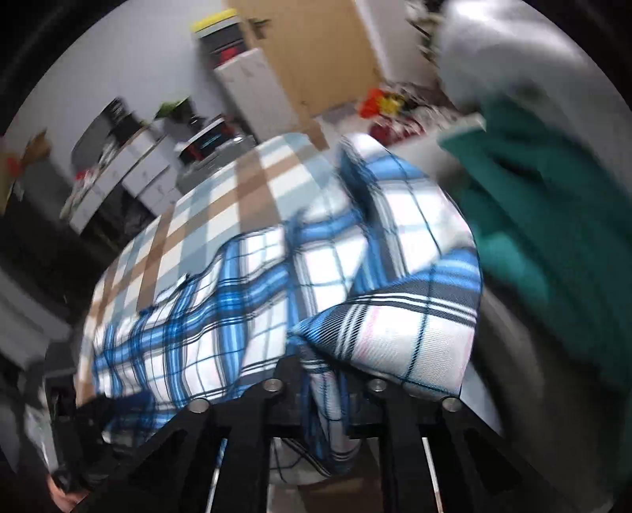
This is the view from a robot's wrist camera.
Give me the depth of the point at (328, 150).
approx. 1267 mm
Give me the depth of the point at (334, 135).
approx. 1349 mm
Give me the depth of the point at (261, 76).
approx. 972 mm
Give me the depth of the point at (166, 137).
approx. 1187 mm
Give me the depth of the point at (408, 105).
approx. 1122 mm
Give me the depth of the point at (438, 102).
approx. 1056 mm
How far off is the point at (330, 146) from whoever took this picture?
approx. 1285 mm
